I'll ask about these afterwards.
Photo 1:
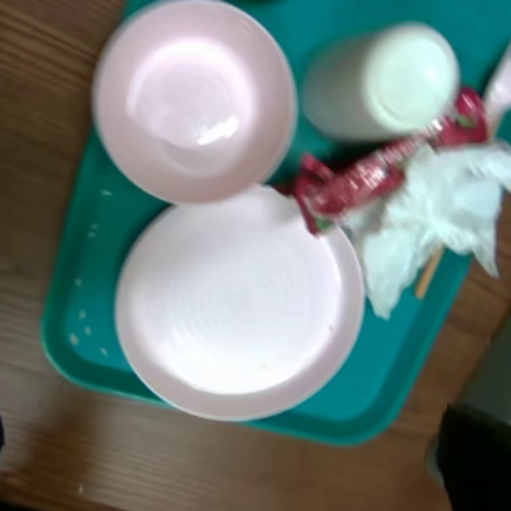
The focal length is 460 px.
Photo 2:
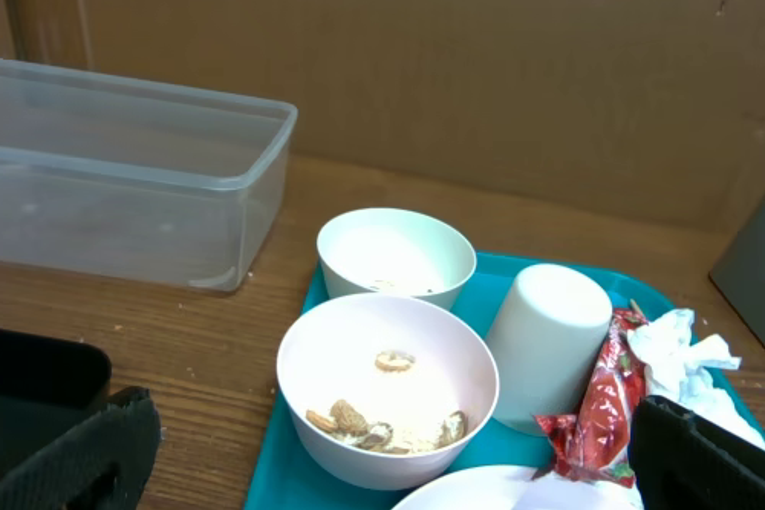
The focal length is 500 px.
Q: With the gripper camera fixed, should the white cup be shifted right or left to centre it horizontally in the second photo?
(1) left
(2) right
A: 1
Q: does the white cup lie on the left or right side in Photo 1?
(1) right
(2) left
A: 1
